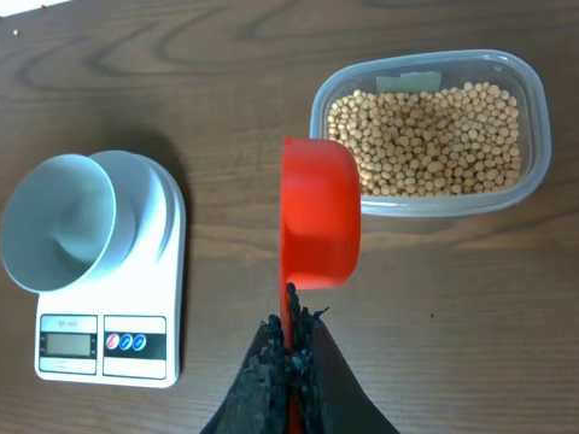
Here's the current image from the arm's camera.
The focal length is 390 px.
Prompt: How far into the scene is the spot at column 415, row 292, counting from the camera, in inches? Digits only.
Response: 12.6

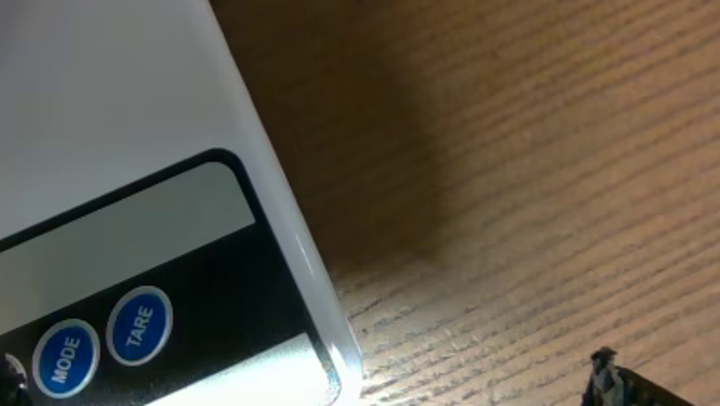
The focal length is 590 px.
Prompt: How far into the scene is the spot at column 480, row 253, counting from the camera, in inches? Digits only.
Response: 5.4

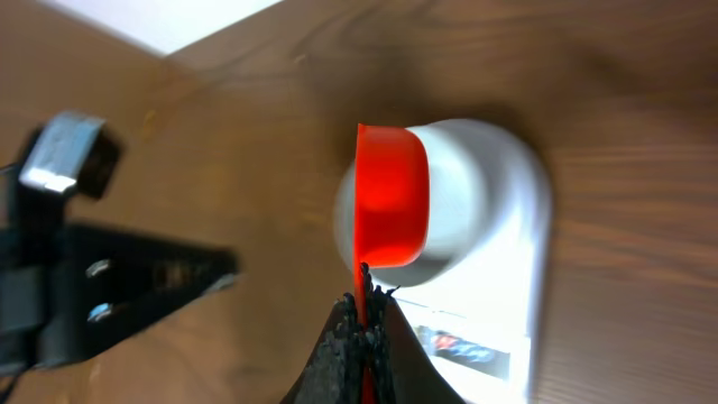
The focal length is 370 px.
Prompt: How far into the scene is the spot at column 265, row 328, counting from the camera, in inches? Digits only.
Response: 18.3

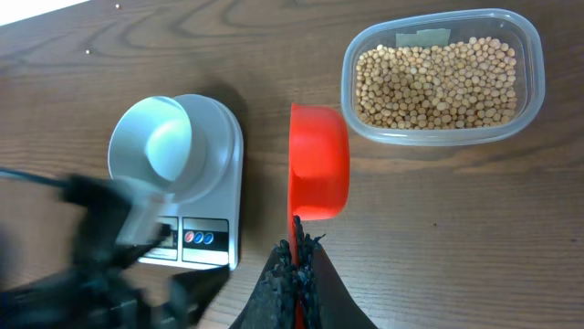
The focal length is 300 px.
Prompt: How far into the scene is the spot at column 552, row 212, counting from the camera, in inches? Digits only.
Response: 10.6

